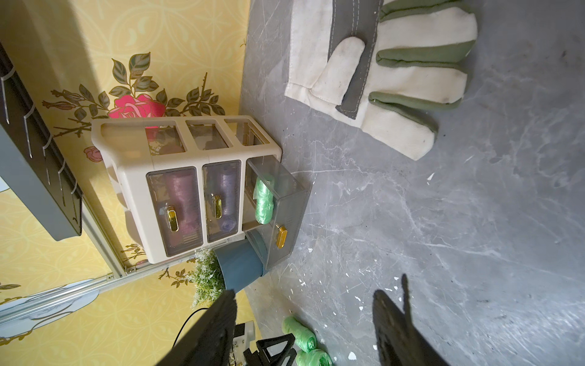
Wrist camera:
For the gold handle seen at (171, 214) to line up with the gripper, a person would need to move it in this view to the right.
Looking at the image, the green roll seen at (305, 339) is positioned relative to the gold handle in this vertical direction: down.
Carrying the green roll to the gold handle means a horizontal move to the left in the frame.
